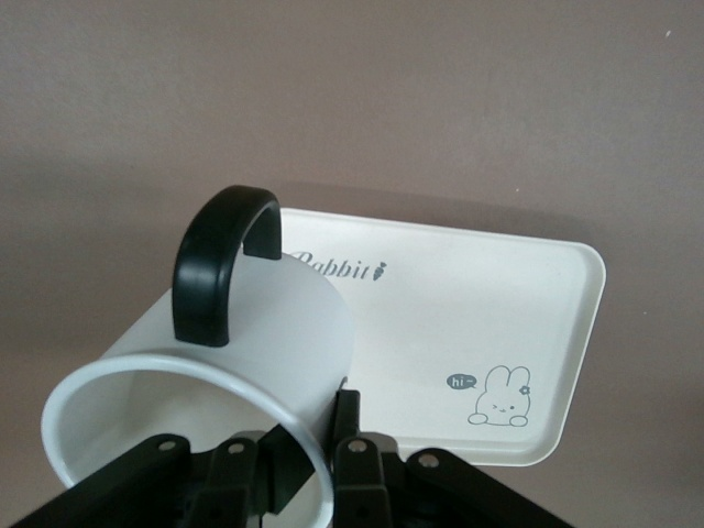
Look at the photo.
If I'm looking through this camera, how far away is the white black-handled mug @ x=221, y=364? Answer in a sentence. It's roughly 11.5 cm from the lens.
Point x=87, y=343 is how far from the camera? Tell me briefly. 35.0 cm.
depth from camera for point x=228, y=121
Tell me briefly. Roughly 31.6 cm from the viewpoint.
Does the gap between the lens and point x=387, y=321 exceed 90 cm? nope
